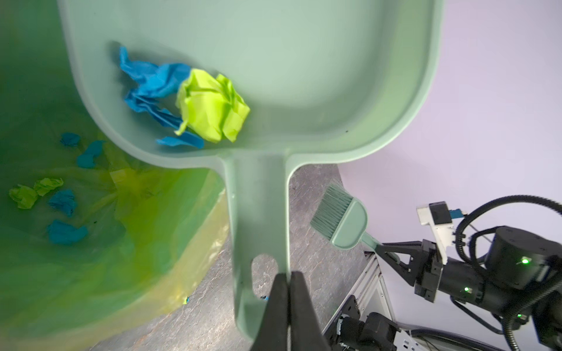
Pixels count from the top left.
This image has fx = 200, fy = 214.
Measured from the camera, the dustpan at (289,60) is 3.9 inches away.
Measured from the camera, the spot at pixel (215,92) is 3.8 inches away.
Measured from the camera, the spot at pixel (340,68) is 3.7 inches away.
Measured from the camera, the spot at pixel (157,26) is 4.0 inches away.
Measured from the camera, the spot at pixel (284,94) is 4.0 inches away.
Measured from the camera, the spot at pixel (483,271) is 12.0 inches away.
From where the picture was taken, the spot at pixel (461,240) is about 13.1 inches away.
